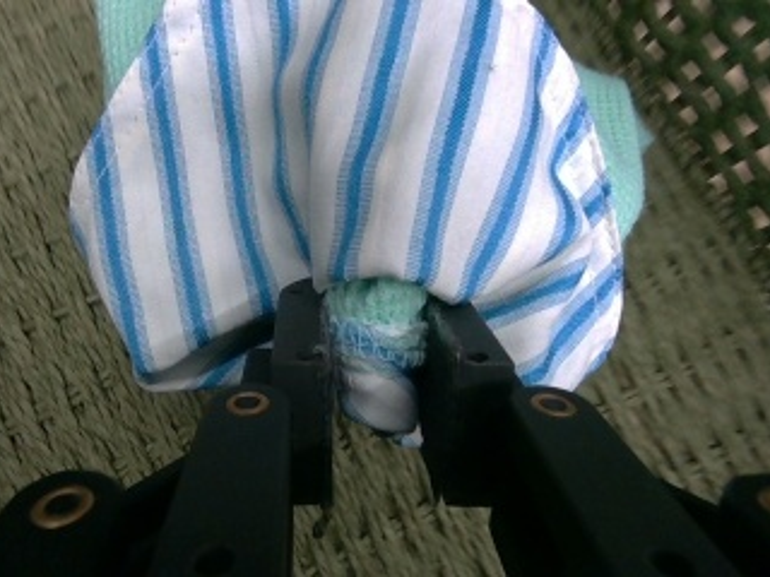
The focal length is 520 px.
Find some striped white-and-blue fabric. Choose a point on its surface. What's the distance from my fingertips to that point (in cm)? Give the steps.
Where the fingertips would meet: pixel (367, 323), depth ≈ 11.4 cm
Striped white-and-blue fabric: pixel (338, 140), depth ≈ 8.5 cm
Forward = object depth - fingertip depth = 8.5 - 11.4 = -2.9 cm
Right of the fingertips ≈ -0.7 cm
Down from the fingertips ≈ -3.2 cm
Straight-line distance = √(forward² + right² + down²) = √((-2.9)² + (-0.7)² + (-3.2)²) = 4.4 cm
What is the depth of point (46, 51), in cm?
18.3
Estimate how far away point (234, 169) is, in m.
0.10
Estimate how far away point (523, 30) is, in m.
0.09
